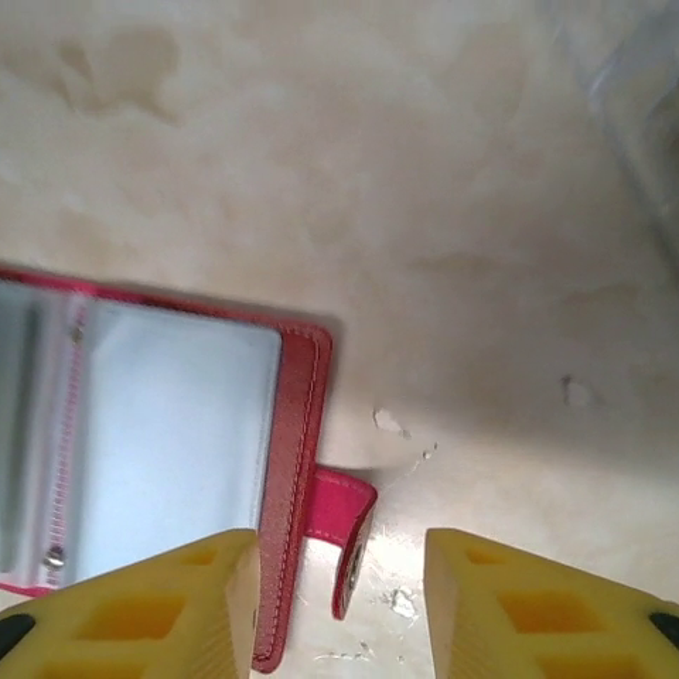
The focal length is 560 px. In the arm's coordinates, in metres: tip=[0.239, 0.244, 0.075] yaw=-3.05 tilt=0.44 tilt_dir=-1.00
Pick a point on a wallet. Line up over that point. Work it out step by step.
Wallet: at (119, 423)
Where the gripper would land: (389, 456)
Offset right in the image ≈ -0.084 m
Offset up in the image ≈ 0.007 m
Image right, in the arm's axes = (cos(yaw), sin(yaw)) = (cos(-3.05), sin(-3.05)) = (-0.996, -0.091)
Image up, in the arm's axes = (-sin(yaw), cos(yaw)) = (0.091, -0.996)
Move = offset right × image right + offset up × image up = -0.084 × (-0.996, -0.091) + 0.007 × (0.091, -0.996) = (0.084, 0.001) m
Target = tip + move = (0.239, 0.244) + (0.084, 0.001) = (0.323, 0.245) m
Distance to move = √(0.084² + 0.001²) = 0.084 m
Lined up already (within 0.02 m)? 0.084 ≥ 0.02, so no
